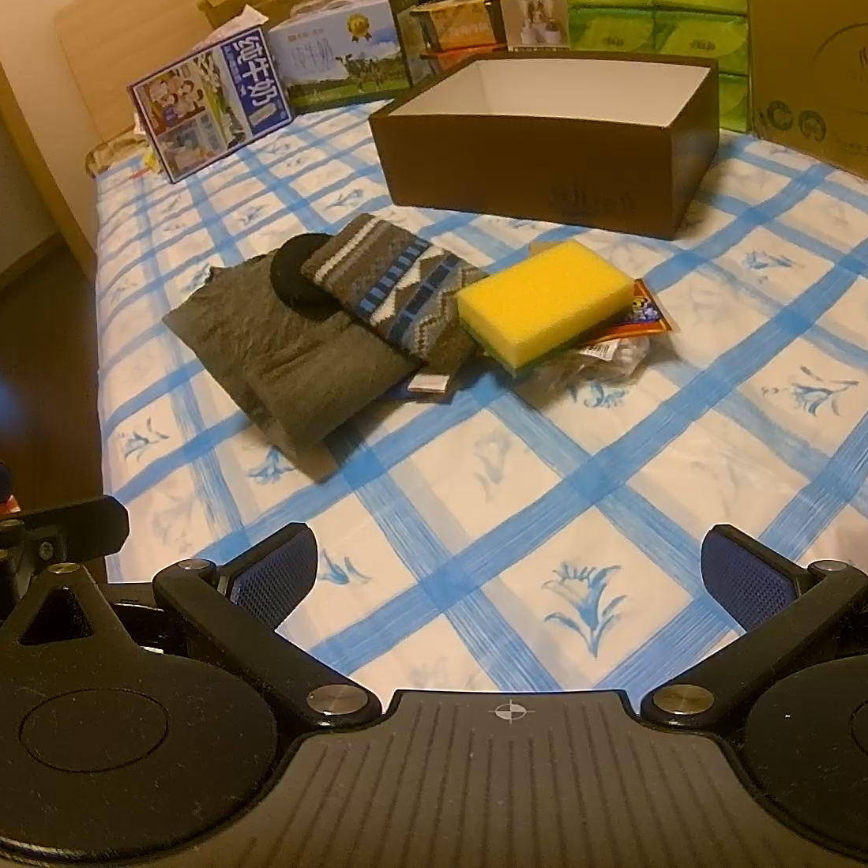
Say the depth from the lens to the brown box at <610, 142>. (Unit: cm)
49.4 centimetres
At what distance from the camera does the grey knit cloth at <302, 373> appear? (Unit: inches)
15.4 inches
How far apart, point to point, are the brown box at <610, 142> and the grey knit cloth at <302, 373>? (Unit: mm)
330 millimetres
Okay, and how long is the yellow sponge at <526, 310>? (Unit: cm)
11.3 centimetres
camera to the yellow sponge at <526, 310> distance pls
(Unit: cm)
40.1 centimetres
